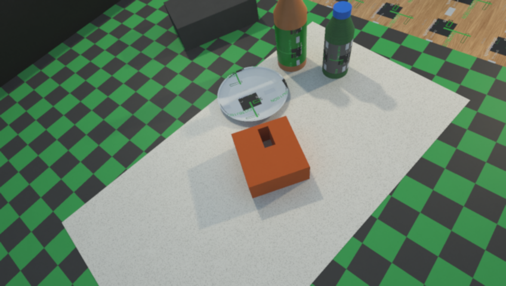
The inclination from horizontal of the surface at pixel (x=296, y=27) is 90 deg.
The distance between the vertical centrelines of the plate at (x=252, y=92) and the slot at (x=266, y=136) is 13.3 cm.
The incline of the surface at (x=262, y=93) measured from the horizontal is 0 deg.
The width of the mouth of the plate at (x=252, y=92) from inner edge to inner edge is 13.7 cm.
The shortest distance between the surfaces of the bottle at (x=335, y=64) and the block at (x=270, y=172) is 14.8 cm.
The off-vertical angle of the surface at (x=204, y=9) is 90 deg.
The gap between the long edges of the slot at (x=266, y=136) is 1.9 cm.
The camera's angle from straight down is 32 deg.
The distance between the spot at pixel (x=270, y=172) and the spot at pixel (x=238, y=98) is 20.4 cm.
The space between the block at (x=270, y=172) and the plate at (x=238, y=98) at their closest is 3.3 cm.
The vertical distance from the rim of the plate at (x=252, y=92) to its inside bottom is 0.8 cm.
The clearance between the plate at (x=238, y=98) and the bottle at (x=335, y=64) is 8.0 cm.
